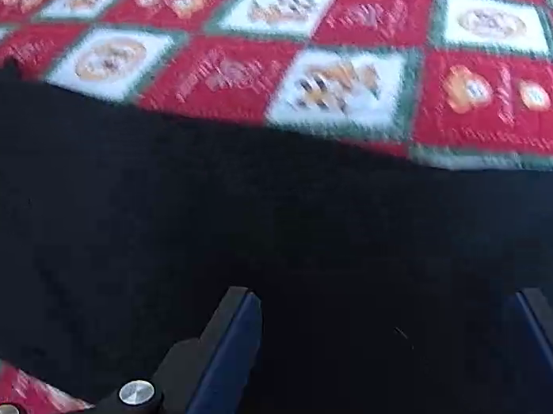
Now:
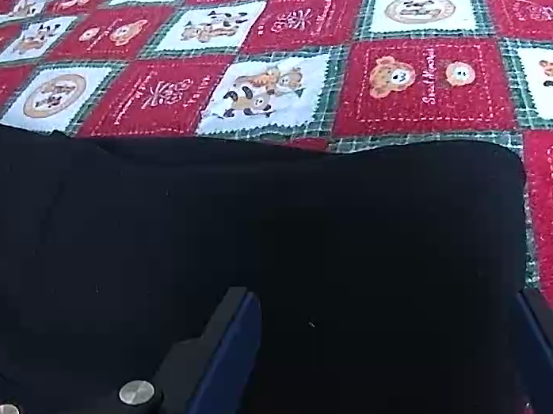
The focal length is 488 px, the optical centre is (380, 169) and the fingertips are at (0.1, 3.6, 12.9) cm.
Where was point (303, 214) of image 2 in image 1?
[391, 221]
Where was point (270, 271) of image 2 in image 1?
[337, 276]
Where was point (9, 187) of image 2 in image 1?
[63, 152]
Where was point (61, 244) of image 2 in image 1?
[122, 221]
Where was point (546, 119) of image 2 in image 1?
out of view
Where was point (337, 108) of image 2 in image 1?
[416, 115]
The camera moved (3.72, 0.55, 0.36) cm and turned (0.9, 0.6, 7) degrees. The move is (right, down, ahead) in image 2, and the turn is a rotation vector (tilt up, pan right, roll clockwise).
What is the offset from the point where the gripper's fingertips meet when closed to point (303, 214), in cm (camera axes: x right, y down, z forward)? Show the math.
Same point in image 1: (391, 221)
Lens distortion: small
Corrected for the turn = (391, 221) rotated by (-0.9, -0.6, -7) degrees = (393, 227)
Disparity in x = 393 - 303 = 90 px
Pixels from centre = 393 - 380 = 13 px
Depth = (focal length · move right - pixels from centre · move ahead) / disparity = (488 · 3.72 - 13 · 0.36) / 90 = (1815.36 - 4.68) / 90 = 1810.68 / 90 = 20.1 cm
Right of the camera = (x - centre x) · depth / focal length = (303 - 380) · 20.1 / 488 = -3.2 cm
Down from the camera = (y - centre y) · depth / focal length = (214 - 169) · 20.1 / 488 = 1.9 cm
Offset = (right, down, depth) - fingertips = (-3.2, 1.9, 20.1) - (0.1, 3.6, 12.9) = (-3.3, -1.7, 7.2) cm
Between the fingers? no
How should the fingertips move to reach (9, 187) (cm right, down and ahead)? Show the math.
Same point in image 1: (63, 152)
Lens distortion: too large to triangulate
Depth by eye ≈ 22.2 cm
Right of the camera ≈ -21.4 cm
Down from the camera ≈ 1.0 cm
Offset = (right, down, depth) - fingertips = (-21.4, 1.0, 22.2) - (0.1, 3.6, 12.9) = (-21.5, -2.6, 9.3) cm
Between the fingers? no
